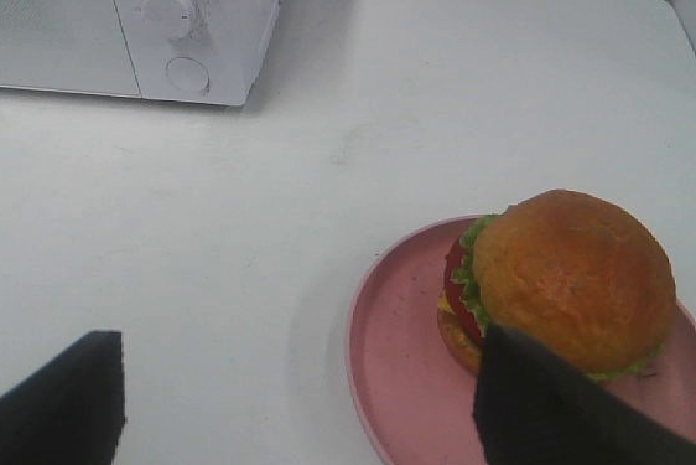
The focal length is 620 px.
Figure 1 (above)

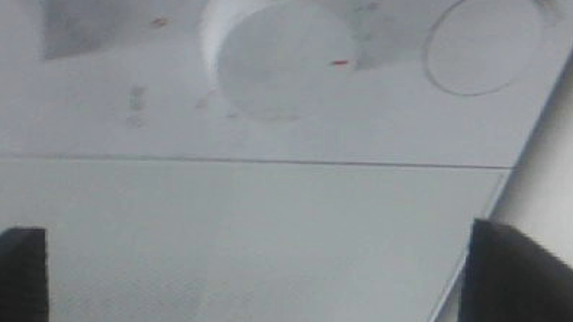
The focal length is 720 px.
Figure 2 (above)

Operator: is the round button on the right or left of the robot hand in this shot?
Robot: right
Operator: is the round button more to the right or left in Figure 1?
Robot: left
